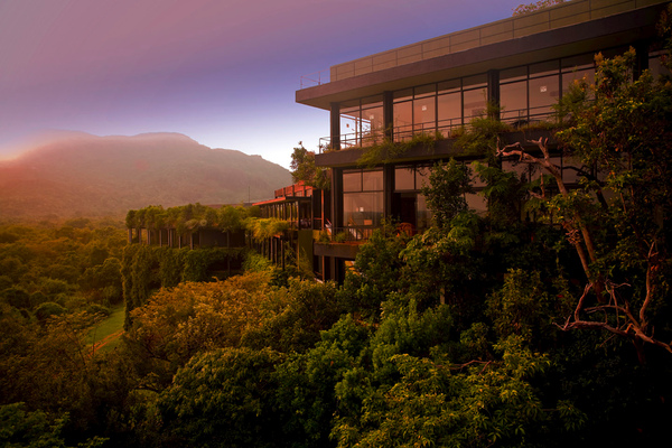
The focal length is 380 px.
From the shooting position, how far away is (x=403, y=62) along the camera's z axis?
81.3 ft

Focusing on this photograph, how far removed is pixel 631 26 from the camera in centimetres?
1639

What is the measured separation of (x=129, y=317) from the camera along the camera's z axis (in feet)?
139

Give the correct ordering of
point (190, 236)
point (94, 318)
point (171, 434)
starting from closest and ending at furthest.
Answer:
point (171, 434) → point (94, 318) → point (190, 236)

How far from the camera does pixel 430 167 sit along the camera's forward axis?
893 inches

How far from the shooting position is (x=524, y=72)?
20266 millimetres

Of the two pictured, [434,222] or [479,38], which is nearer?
[434,222]

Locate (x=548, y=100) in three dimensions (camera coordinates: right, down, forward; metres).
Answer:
(10.87, -6.34, 19.55)

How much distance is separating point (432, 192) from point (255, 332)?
31.8 feet

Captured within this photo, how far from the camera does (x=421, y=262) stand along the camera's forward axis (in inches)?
611

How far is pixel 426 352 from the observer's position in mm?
13273

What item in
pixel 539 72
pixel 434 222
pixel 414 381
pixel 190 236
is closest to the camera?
pixel 414 381

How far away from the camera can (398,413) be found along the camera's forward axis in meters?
9.54

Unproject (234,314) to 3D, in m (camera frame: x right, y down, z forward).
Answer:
(-5.05, 4.49, 19.00)

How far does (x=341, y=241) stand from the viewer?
23438mm

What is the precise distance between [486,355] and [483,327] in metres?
0.97

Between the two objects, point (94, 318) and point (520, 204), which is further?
point (94, 318)

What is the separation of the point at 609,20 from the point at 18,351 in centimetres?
3434

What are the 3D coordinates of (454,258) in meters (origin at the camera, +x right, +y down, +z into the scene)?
(4.78, 1.38, 15.44)

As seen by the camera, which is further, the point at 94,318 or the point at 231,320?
the point at 94,318

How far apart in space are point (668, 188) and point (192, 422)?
15.6 meters

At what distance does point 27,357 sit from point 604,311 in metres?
25.0

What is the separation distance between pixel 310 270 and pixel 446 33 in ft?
60.0
